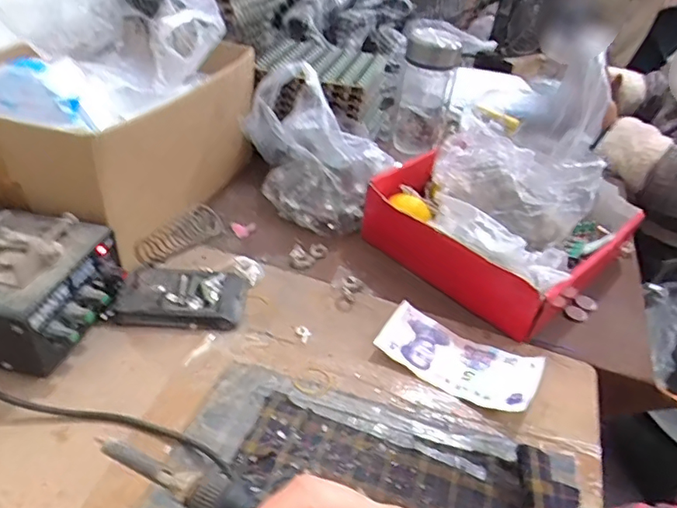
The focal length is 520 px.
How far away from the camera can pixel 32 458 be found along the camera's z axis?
350mm

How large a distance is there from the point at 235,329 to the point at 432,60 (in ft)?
1.183

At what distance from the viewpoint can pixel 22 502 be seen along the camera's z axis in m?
0.328

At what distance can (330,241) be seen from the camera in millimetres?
571

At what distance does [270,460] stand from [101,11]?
0.535m

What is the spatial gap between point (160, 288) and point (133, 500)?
0.189 m

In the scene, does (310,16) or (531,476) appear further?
(310,16)

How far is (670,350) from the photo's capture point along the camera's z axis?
2.506ft

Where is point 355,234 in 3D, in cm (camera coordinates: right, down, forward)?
(1.9, -2.1, 58.0)

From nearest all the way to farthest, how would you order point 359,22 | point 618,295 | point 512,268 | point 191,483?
point 191,483 < point 512,268 < point 618,295 < point 359,22

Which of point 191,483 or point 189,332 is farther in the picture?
point 189,332

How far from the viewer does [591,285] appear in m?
0.539

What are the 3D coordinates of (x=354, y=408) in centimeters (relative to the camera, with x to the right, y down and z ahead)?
(1.2, 11.9, 39.9)

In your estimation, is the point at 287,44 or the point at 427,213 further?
the point at 287,44

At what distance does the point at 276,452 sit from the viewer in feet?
1.199

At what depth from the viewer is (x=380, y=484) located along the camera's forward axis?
35.3cm

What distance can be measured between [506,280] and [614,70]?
58.4 centimetres

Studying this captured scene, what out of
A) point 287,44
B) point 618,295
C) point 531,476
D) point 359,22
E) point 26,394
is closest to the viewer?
point 531,476

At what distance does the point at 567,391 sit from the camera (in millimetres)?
436

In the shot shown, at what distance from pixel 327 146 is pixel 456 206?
14.9 cm

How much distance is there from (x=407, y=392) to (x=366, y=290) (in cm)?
12.4

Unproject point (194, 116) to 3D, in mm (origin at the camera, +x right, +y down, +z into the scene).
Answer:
(-144, -137, 518)

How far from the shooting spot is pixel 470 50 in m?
0.995
